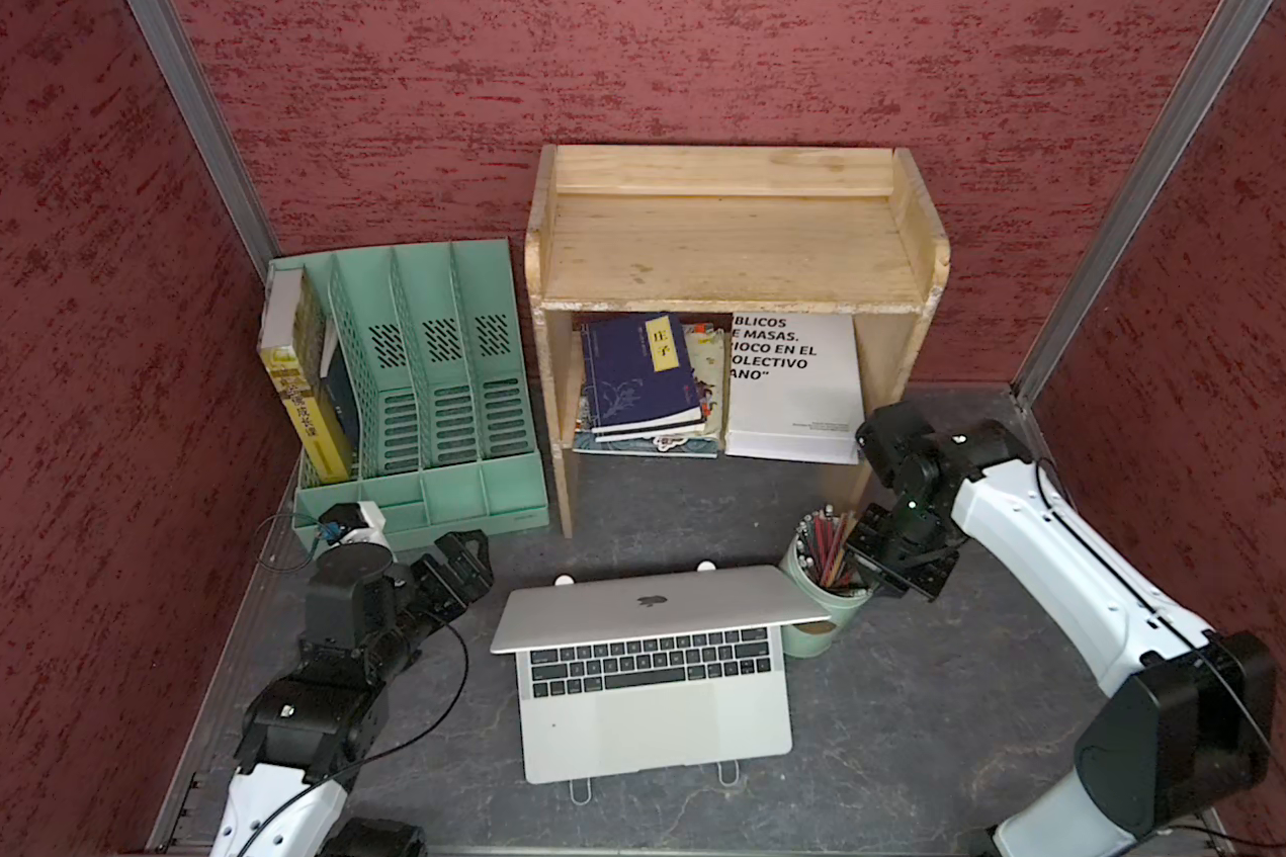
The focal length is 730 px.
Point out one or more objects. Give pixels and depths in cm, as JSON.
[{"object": "yellow book", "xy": [291, 338], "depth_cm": 91.2}, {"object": "dark blue book", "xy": [638, 372], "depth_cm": 90.8}]
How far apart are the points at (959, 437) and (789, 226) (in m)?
0.318
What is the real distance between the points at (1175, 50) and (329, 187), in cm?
106.5
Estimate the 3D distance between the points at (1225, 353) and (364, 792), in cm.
111.3
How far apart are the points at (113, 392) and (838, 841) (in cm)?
91.0
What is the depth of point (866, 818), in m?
0.816
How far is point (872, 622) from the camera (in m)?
0.963
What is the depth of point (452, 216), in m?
1.026
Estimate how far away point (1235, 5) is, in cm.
80.0
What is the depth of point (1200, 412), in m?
0.887
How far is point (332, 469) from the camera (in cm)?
106.0
